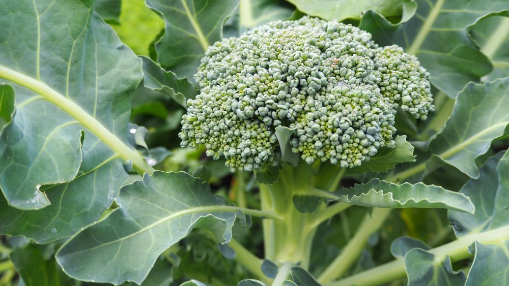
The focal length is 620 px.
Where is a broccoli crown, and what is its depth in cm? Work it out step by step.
Pixel: (303, 94)
Edges: (189, 106), (427, 82)
Size in pixels = sqrt((427 - 189)^2 + (106 - 82)^2) = 239 px
Physical size: about 13.8 cm
Distance from the camera = focal length * physical size / size in pixels = 620 * 13.8 / 239 = 35.8 cm
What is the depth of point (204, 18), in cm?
45.6
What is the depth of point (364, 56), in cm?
37.2
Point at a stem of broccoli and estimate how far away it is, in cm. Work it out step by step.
Pixel: (295, 221)
Edges: (277, 262), (315, 164)
Size in pixels = sqrt((315 - 277)^2 + (262 - 164)^2) = 105 px
Physical size: about 7.3 cm
Distance from the camera = focal length * physical size / size in pixels = 620 * 7.3 / 105 = 43.1 cm
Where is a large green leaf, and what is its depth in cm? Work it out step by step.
Pixel: (401, 195)
Edges: (314, 192), (470, 200)
Size in pixels = sqrt((470 - 314)^2 + (200 - 192)^2) = 156 px
Physical size: about 8.2 cm
Distance from the camera = focal length * physical size / size in pixels = 620 * 8.2 / 156 = 32.6 cm
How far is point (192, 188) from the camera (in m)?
0.363
